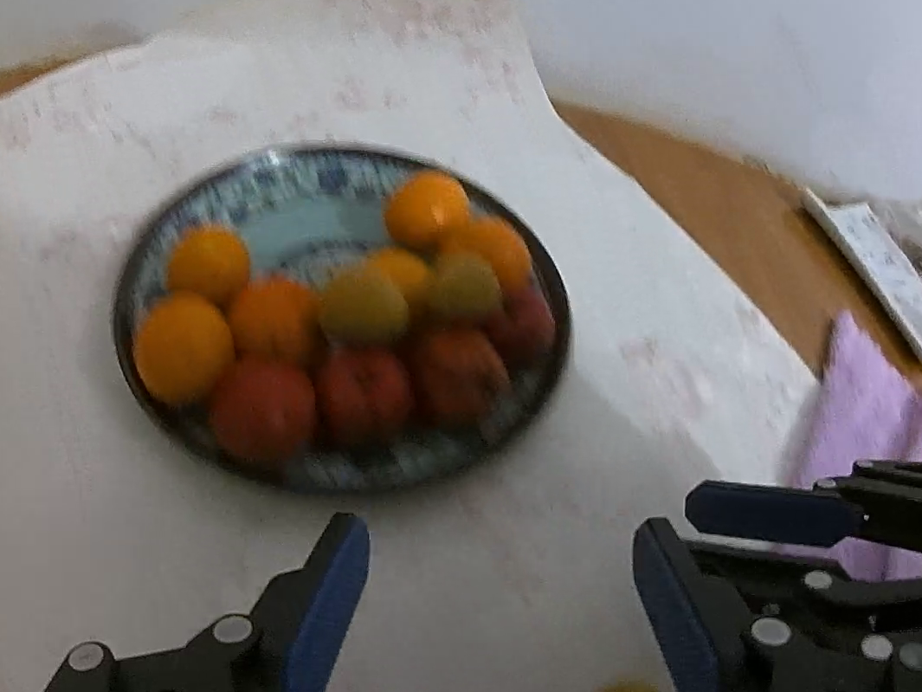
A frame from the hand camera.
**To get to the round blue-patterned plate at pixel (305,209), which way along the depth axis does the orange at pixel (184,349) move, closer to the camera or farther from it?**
farther

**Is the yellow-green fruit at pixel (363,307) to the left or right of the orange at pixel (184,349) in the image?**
right

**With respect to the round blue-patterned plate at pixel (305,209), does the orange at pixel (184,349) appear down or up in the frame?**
down

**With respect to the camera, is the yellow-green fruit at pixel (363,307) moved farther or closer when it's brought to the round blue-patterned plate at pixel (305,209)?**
farther

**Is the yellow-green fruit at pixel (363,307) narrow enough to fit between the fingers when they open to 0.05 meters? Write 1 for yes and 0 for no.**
1

